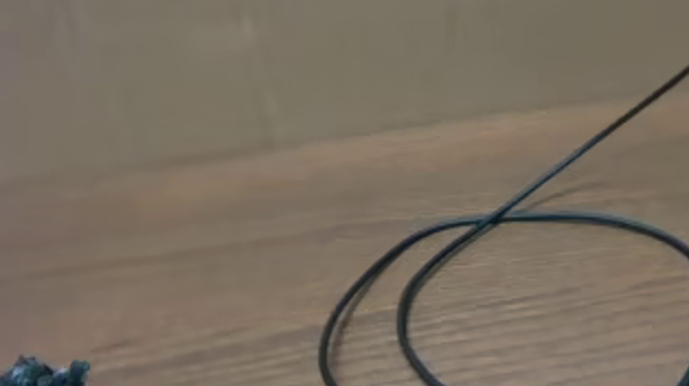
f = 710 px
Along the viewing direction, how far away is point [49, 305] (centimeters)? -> 52.0
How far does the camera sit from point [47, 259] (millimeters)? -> 583
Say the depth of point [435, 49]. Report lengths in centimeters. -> 60.4
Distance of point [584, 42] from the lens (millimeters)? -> 580
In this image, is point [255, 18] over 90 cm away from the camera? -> nope
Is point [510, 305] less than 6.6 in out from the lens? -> nope
